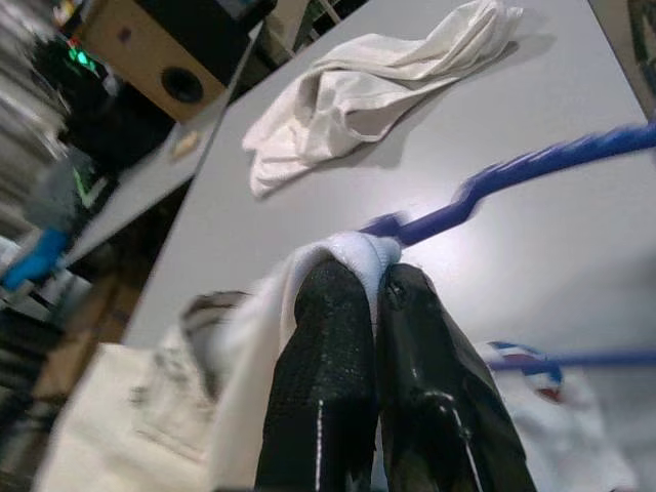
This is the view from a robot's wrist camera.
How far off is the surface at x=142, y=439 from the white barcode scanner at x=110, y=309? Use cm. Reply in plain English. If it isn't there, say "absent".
absent
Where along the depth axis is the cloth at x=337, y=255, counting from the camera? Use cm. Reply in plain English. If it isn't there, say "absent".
Approximately 8.5 centimetres.
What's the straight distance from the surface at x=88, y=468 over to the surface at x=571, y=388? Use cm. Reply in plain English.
33.1 centimetres or so.
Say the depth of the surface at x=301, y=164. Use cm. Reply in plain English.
Maybe 55.1 centimetres.
